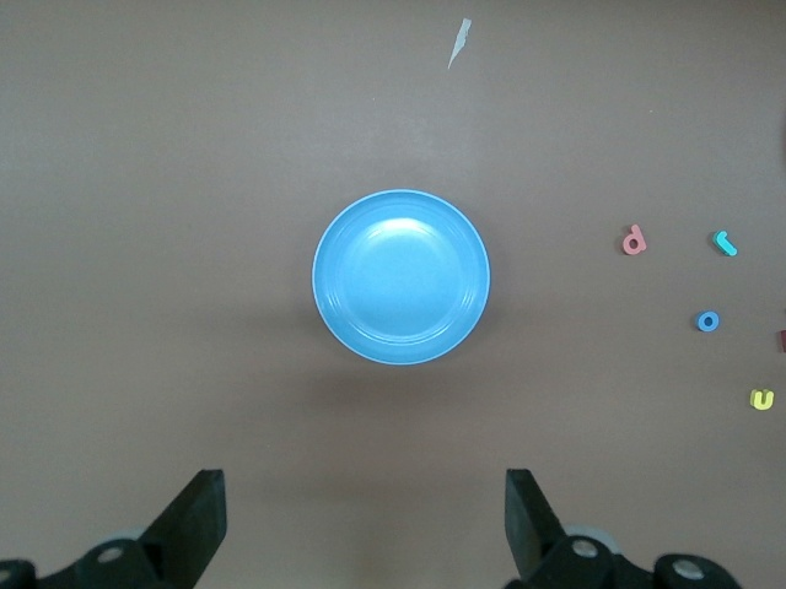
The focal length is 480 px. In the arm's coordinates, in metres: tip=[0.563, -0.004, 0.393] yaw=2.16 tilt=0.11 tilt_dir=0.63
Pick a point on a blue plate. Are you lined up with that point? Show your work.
Blue plate: pixel (402, 276)
Where the gripper would land: (386, 284)
Offset right in the picture: about 0.018 m
Offset up in the picture: about 0.009 m
Picture right, in the arm's axes = (cos(yaw), sin(yaw)) = (cos(2.16), sin(2.16)) = (-0.556, 0.831)
Picture up, in the arm's axes = (-sin(yaw), cos(yaw)) = (-0.831, -0.556)
Move = offset right * picture right + offset up * picture up = 0.018 * (-0.556, 0.831) + 0.009 * (-0.831, -0.556) = (-0.017, 0.010) m
Goal = tip + move = (0.563, -0.004) + (-0.017, 0.010) = (0.546, 0.006) m
Distance to move = sqrt((-0.017)^2 + 0.010^2) = 0.01972 m
Lined up (within 0.02 m)? 0.01972 < 0.02, so yes
